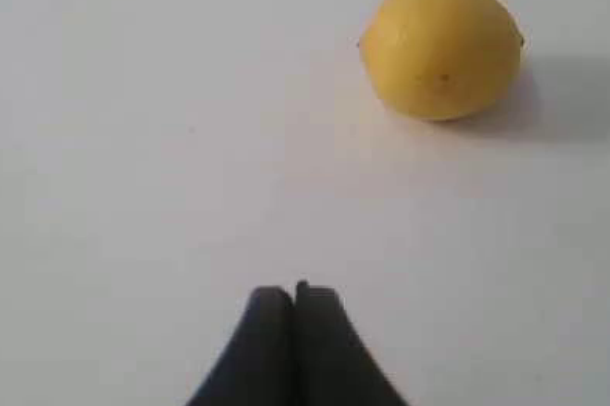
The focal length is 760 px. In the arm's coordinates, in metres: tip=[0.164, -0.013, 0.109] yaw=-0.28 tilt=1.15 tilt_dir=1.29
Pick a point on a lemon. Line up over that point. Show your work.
Lemon: pixel (440, 48)
Where the gripper would land: below the image
Offset right in the image ≈ 0.056 m
Offset up in the image ≈ 0.161 m
Image right, in the arm's axes = (cos(yaw), sin(yaw)) = (cos(-0.28), sin(-0.28)) = (0.961, -0.276)
Image up, in the arm's axes = (-sin(yaw), cos(yaw)) = (0.276, 0.961)
Move = offset right × image right + offset up × image up = 0.056 × (0.961, -0.276) + 0.161 × (0.276, 0.961) = (0.098, 0.139) m
Goal = tip + move = (0.164, -0.013) + (0.098, 0.139) = (0.262, 0.126) m
Length of the move = √(0.098² + 0.139²) = 0.170 m
Lined up to begin with (within 0.02 m)? 0.170 ≥ 0.02, so no
